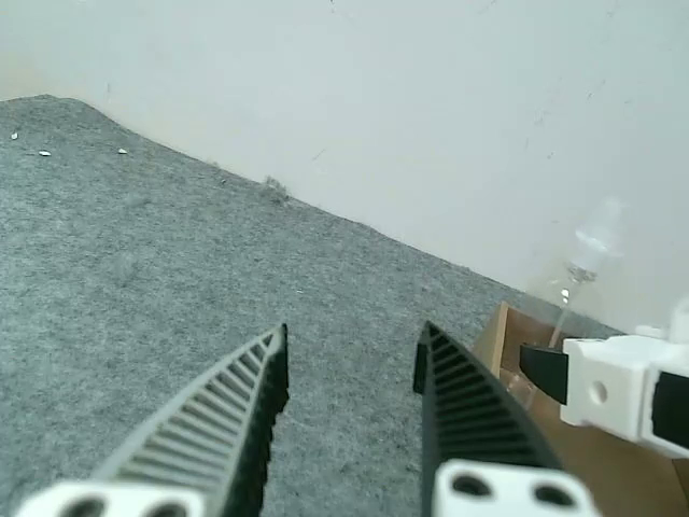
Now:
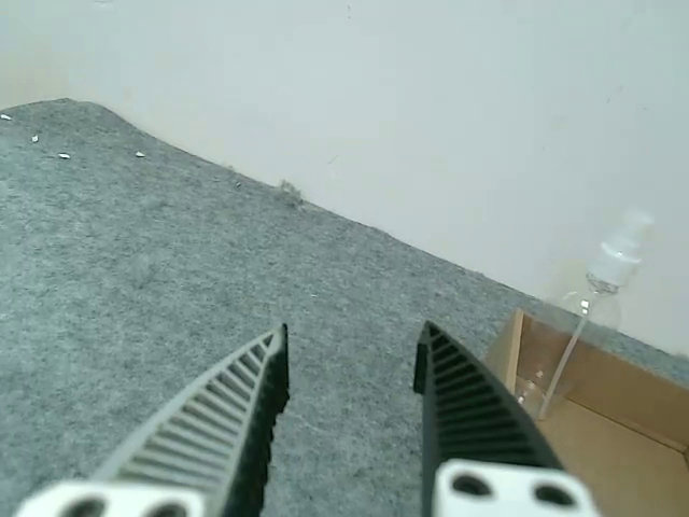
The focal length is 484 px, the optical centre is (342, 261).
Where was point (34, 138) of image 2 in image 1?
[14, 135]
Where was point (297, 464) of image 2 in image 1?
[283, 461]
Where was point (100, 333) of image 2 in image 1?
[82, 332]
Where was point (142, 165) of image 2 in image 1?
[125, 162]
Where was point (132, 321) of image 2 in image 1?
[116, 320]
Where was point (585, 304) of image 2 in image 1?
[565, 293]
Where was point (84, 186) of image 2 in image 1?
[65, 184]
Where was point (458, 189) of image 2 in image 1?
[443, 183]
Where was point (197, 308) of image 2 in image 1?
[182, 306]
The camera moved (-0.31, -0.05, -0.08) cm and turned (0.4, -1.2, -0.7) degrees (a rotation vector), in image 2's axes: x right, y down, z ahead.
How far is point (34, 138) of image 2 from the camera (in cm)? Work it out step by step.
Match in image 1: (14, 135)
Lens distortion: small
Corrected for the turn = (14, 135) rotated by (-0.4, 1.2, 0.7) degrees = (31, 136)
Disparity in x = 31 - 34 = -3 px, too small to triangulate
Estimated depth ≈ 49.4 cm
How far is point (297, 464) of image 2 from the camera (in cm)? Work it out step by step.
Match in image 1: (283, 461)
Lens distortion: small
Corrected for the turn = (283, 461) rotated by (-0.4, 1.2, 0.7) degrees = (291, 464)
Disparity in x = 291 - 297 = -6 px, too small to triangulate
Estimated depth ≈ 26.1 cm
